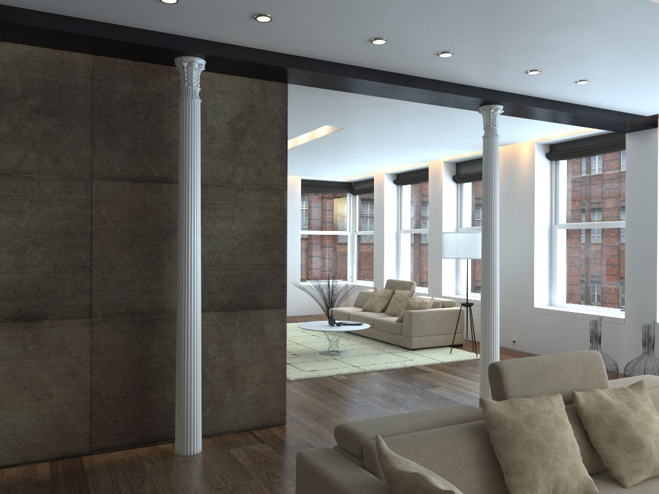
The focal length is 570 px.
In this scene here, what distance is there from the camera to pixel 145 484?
144 inches

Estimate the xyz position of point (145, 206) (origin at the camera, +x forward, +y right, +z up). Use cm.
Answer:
(431, -139, 31)

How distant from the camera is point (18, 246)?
3.92m

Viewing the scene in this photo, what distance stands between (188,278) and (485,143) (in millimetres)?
3164

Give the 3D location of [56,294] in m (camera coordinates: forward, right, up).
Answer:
(4.03, -1.93, -0.34)

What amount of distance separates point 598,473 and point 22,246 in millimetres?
3802

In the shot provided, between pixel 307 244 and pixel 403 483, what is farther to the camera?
pixel 307 244

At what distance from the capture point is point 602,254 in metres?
7.49

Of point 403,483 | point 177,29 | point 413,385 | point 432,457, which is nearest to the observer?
point 403,483

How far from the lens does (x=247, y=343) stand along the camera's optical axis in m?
4.68

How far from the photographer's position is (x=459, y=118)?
6521 millimetres

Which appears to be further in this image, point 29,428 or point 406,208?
point 406,208

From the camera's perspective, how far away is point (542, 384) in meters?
2.95

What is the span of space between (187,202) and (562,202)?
587 centimetres

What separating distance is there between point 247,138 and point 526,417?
307 cm

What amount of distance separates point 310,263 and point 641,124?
7.76 metres

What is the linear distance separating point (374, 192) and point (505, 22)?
8116mm

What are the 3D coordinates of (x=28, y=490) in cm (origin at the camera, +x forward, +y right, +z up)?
(355, -187, -151)

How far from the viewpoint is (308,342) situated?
8879mm

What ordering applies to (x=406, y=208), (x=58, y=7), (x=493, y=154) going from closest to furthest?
(x=58, y=7), (x=493, y=154), (x=406, y=208)

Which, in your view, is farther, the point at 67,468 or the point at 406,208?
the point at 406,208

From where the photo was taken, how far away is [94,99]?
414cm

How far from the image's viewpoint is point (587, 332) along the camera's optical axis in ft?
23.9
